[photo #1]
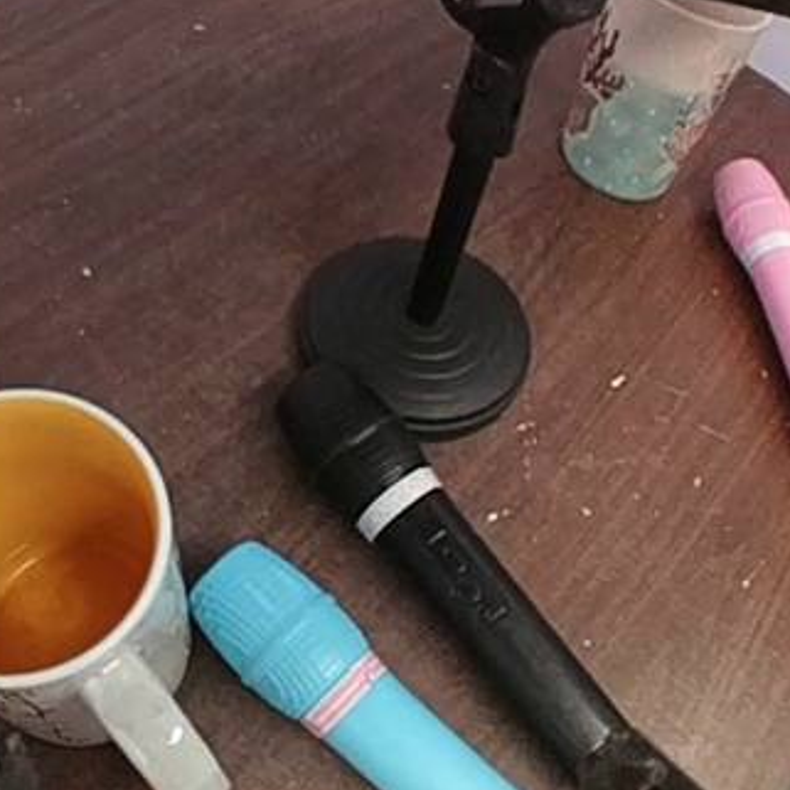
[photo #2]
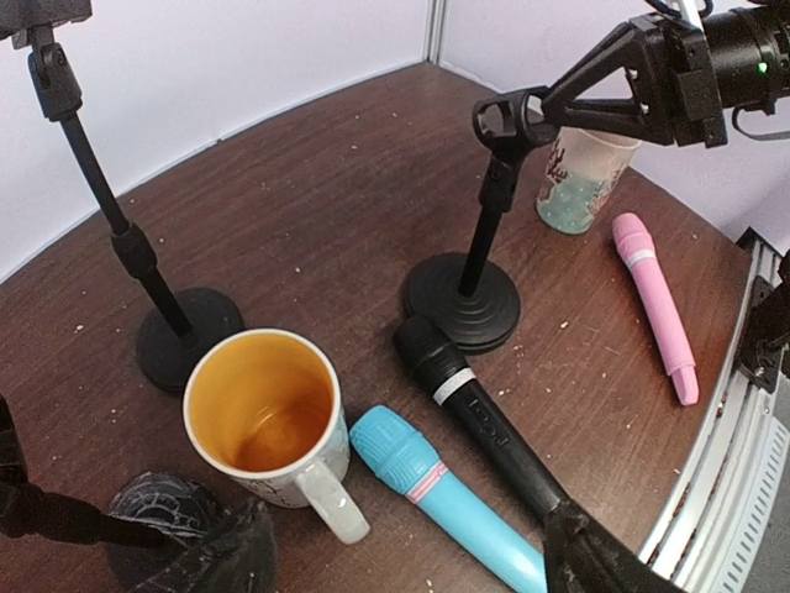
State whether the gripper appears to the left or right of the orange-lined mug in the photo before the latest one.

right

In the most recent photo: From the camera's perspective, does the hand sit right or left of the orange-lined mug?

right

